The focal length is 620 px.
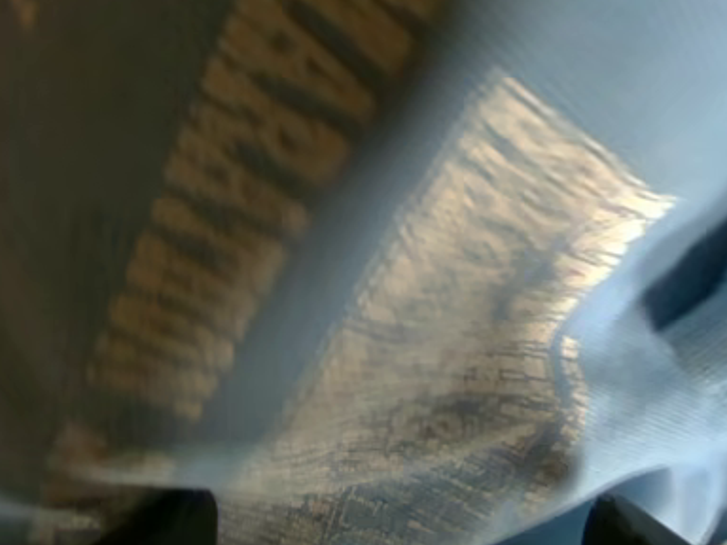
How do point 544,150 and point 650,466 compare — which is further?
point 650,466

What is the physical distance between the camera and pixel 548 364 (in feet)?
0.324

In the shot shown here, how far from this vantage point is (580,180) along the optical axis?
8.6cm

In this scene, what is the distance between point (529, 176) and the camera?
8.3cm

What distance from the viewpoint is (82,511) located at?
8.8 cm

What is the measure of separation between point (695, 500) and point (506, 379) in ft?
0.207

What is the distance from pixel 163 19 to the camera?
0.068m

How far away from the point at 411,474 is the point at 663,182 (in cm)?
6.1

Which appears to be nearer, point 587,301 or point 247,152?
point 247,152

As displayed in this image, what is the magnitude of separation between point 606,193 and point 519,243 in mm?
15

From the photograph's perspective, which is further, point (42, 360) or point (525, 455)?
point (525, 455)

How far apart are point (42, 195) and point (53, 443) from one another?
0.033 m

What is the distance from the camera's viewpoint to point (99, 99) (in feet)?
0.232

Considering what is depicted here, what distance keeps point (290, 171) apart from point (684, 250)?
67 millimetres

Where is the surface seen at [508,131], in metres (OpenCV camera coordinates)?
(0.019, -0.018, 0.080)

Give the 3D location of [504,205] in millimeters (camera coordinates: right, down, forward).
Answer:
(19, -9, 84)

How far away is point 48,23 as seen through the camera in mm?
67

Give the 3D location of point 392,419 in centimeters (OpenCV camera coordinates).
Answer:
(0.5, 2.3, 9.5)

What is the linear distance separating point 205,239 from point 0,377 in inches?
1.25

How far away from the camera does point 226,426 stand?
88 millimetres

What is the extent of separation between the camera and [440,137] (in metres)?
0.078
